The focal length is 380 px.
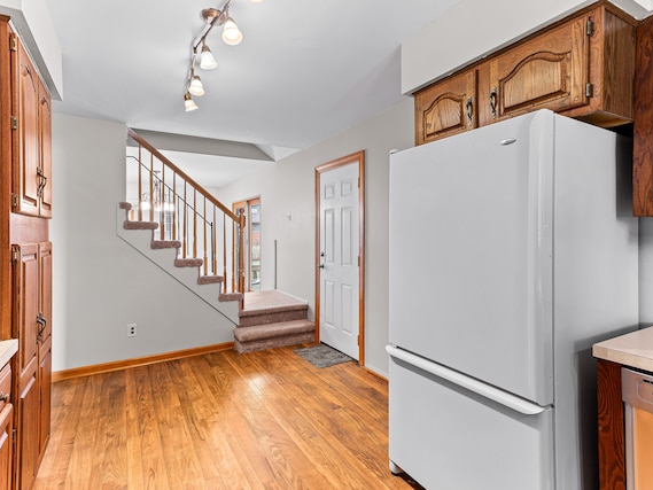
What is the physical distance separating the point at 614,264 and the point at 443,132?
39.2 inches

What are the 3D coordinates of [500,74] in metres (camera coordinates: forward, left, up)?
(1.70, -0.79, 0.77)

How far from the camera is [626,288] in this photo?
5.14 feet

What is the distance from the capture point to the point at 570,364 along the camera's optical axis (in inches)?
53.7

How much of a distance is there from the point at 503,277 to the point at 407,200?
0.64 m

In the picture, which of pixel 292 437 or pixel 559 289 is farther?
pixel 292 437

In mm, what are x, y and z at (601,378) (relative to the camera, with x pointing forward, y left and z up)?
(1326, -966, -466)

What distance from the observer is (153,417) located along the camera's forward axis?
2.67m

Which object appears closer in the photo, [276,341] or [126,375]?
[126,375]

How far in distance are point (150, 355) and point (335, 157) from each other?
2733 millimetres

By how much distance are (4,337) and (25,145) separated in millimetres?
792

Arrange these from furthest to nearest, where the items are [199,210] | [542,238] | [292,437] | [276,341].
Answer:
[199,210] > [276,341] > [292,437] > [542,238]

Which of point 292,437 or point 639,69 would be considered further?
point 292,437

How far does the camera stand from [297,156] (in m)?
4.85

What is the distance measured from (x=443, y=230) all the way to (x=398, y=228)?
1.05 feet

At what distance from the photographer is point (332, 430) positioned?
2477mm

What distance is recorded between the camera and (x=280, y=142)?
4.38m

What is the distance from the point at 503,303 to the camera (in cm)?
141

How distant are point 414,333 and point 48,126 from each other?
2.26m

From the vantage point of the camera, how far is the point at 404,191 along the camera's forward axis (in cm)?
191

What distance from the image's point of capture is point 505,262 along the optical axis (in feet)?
4.60

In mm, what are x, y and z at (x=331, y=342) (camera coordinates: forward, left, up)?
(4207, -52, -1079)

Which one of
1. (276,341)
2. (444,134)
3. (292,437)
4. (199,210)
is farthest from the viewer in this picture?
(199,210)
